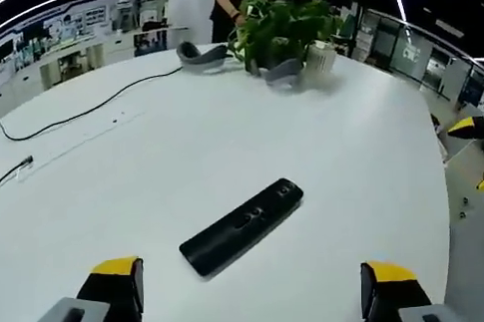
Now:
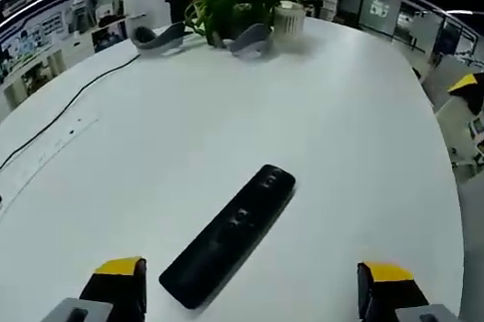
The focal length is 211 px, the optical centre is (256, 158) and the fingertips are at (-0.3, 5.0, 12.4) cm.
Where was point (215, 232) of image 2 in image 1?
[234, 219]
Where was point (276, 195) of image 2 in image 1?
[286, 203]
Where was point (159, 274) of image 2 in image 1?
[179, 245]
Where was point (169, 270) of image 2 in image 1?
[190, 241]
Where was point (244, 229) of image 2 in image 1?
[258, 222]
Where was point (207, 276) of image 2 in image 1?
[221, 251]
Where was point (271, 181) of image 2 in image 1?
[284, 191]
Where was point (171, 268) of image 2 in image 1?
[192, 240]
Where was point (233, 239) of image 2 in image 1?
[248, 227]
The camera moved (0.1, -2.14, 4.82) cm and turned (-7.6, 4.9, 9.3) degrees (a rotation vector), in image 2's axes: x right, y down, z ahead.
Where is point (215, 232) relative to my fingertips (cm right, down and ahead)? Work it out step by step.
In image 1: (234, 219)
Lens distortion: small
Corrected for the turn = (234, 219) rotated by (7.6, -4.9, -9.3) degrees = (224, 194)
Parallax in y = 194 − 232 = -38 px
Pixels from centre = 194 − 158 = 36 px
Depth = (focal length × move down − pixels from centre × move ahead) ÷ parallax = (211 × (-2.14) − 36 × 4.82) ÷ (-38) = (-451.54 − 173.52) ÷ (-38) = -625.06 ÷ (-38) = 16.4 cm
Right of the camera ≈ -3.4 cm
Down from the camera ≈ 6.1 cm
Offset = (right, down, depth) − fingertips = (-3.4, 6.1, 16.4) − (-0.3, 5.0, 12.4) = (-3.1, 1.1, 4.0) cm
Between the fingers? no
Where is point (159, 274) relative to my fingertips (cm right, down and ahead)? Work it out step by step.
In image 1: (179, 245)
Lens distortion: too large to triangulate
Estimated depth ≈ 13.9 cm
Right of the camera ≈ -7.8 cm
Down from the camera ≈ 9.4 cm
Offset = (right, down, depth) − fingertips = (-7.8, 9.4, 13.9) − (-0.3, 5.0, 12.4) = (-7.5, 4.4, 1.5) cm
Between the fingers? no
